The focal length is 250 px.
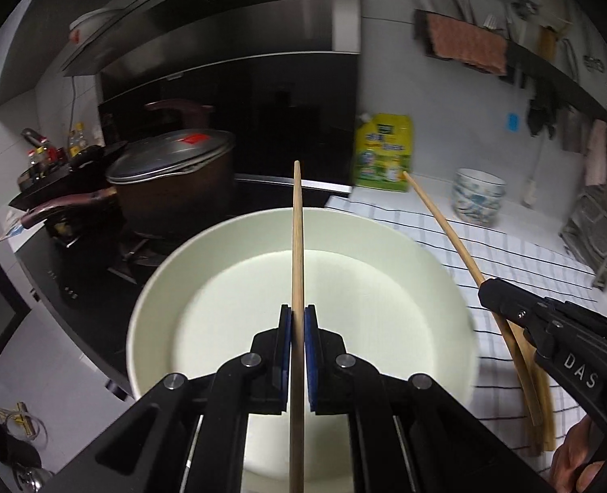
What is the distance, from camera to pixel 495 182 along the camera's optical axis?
400mm

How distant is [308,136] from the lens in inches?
18.90

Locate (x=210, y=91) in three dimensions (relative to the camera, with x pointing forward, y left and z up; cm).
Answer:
(46.3, 21.4, 36.2)

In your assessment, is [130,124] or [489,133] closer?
[489,133]

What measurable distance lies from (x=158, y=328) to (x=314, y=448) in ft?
0.559

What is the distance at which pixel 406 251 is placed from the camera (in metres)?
0.256

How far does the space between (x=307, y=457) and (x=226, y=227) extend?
9.54 inches

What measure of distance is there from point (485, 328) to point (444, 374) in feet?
0.444

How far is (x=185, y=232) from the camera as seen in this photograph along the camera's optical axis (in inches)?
11.27

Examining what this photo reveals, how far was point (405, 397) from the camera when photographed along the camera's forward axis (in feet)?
0.198

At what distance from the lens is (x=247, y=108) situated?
0.473m

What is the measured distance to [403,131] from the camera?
47.5 cm

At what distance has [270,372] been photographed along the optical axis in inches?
2.84

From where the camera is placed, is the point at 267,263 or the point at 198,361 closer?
the point at 198,361

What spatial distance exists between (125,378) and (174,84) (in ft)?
2.086

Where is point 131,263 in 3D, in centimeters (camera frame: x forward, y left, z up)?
(26.2, 22.1, -2.1)

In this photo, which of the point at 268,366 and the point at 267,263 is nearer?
the point at 268,366

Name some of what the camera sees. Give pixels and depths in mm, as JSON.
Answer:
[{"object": "cream basin", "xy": [152, 302], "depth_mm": 191}]
